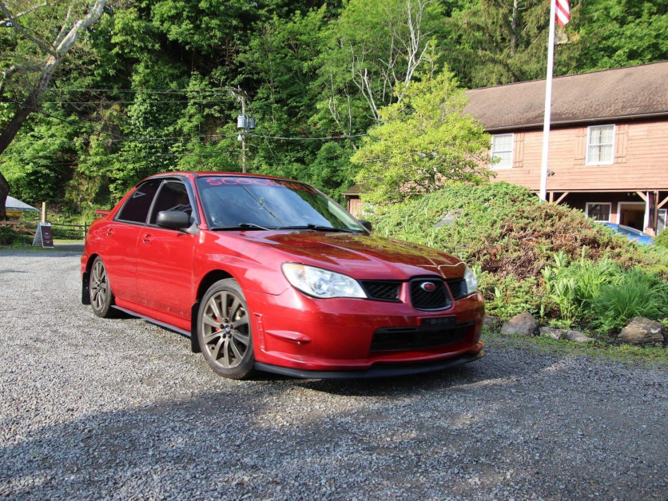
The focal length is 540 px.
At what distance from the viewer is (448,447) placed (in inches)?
113

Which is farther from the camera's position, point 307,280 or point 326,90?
point 326,90

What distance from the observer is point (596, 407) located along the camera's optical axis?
358 centimetres

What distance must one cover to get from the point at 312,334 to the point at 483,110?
87.3 ft

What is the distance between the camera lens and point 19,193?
39.1 m

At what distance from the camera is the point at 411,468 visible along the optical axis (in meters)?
2.61

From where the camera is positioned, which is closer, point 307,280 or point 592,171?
point 307,280

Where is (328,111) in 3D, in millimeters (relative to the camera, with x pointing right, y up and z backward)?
(-362, 9568, -37498)

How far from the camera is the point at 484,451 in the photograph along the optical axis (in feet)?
9.24

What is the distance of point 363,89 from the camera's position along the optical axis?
38485mm

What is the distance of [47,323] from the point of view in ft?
19.4

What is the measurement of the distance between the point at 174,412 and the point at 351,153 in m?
33.1

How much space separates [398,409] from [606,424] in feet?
4.05

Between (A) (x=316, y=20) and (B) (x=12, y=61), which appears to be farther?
(A) (x=316, y=20)

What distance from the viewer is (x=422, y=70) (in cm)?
3636

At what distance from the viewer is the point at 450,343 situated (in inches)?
156

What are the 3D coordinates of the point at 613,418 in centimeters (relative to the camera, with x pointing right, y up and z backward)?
(173, -104, -338)

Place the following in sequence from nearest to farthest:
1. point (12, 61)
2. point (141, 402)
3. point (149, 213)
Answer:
point (141, 402), point (149, 213), point (12, 61)

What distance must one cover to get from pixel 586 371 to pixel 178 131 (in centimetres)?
4002

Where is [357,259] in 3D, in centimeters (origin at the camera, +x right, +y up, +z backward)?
(16, -6, -381)

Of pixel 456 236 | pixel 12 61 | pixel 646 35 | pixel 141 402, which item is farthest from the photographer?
pixel 646 35

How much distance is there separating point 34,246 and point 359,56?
80.7 feet

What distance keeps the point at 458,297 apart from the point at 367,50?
3598cm
